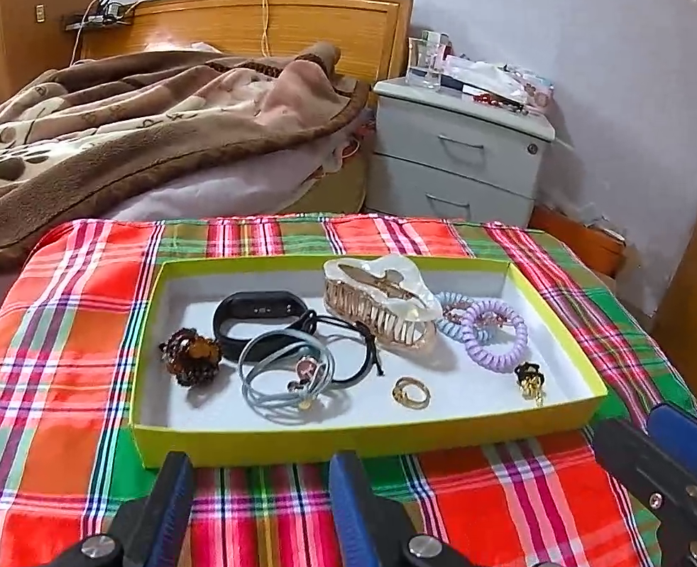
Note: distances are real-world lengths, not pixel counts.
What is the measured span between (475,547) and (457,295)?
7.87 inches

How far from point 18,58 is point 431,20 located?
160.9cm

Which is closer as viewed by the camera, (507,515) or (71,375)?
(507,515)

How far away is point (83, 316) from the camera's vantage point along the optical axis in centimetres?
26.8

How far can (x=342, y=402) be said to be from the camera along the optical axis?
0.243m

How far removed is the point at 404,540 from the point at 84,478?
17.5 cm

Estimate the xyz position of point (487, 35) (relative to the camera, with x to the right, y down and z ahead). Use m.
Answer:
(0.464, -0.776, 1.161)

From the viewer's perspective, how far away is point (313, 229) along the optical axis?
1.341ft

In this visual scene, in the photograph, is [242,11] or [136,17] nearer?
[242,11]

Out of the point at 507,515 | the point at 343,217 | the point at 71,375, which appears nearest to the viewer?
the point at 507,515

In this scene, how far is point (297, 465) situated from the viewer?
0.678ft

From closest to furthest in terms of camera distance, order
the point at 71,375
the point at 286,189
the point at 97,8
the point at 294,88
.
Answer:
the point at 71,375, the point at 286,189, the point at 294,88, the point at 97,8

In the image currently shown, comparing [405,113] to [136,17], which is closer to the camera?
[405,113]

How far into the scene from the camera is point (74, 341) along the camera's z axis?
0.248 metres

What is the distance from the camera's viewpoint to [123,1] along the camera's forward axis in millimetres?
1491

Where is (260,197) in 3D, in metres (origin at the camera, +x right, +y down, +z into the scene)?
(-0.133, -0.137, 0.665)

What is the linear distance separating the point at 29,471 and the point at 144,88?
110.1 cm

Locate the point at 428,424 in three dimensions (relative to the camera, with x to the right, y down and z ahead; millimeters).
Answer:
(40, 66, 201)

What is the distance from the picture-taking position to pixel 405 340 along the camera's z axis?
0.277 meters

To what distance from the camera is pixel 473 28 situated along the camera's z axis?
116.8 centimetres

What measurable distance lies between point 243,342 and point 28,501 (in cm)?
15.2

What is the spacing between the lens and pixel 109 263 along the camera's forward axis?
1.040 ft

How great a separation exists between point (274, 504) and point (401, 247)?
10.58 inches
